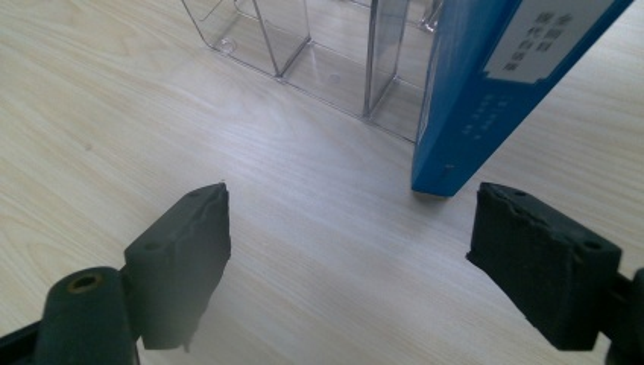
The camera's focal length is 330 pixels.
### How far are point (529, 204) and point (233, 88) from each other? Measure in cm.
Roughly 24.1 cm.

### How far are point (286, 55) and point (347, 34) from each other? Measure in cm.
Roughly 6.0 cm.

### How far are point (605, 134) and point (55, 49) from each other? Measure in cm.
Roughly 46.7 cm.

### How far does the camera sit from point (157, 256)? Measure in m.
Roughly 0.064 m.

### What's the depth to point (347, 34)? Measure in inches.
Roughly 11.0 in.

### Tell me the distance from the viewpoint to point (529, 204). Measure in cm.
Roughly 8.1 cm.

